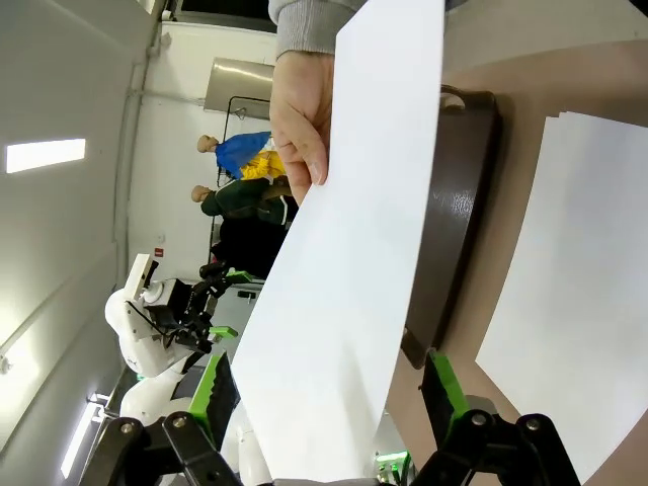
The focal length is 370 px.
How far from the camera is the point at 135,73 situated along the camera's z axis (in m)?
3.273

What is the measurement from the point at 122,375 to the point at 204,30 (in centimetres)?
418.6

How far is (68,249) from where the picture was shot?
255.8cm

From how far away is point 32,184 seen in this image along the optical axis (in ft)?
6.203

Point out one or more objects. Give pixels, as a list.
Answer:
- held sheet (348, 263)

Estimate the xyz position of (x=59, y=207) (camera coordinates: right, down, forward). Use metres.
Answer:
(-2.125, -0.364, 2.327)

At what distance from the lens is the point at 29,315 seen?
6.423 ft

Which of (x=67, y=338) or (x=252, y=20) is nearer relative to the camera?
(x=67, y=338)

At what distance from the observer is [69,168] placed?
2.395 m

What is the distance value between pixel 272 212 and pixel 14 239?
7.502 feet

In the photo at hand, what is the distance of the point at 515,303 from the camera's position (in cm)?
35.6

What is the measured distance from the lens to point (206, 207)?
3332mm

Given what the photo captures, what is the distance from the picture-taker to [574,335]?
271mm

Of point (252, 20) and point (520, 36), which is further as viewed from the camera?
point (252, 20)

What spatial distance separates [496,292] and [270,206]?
3.162 metres

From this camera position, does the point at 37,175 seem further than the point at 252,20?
No

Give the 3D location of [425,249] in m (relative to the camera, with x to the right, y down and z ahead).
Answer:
(0.149, -0.006, 0.552)

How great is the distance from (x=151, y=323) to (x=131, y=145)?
12.501 ft
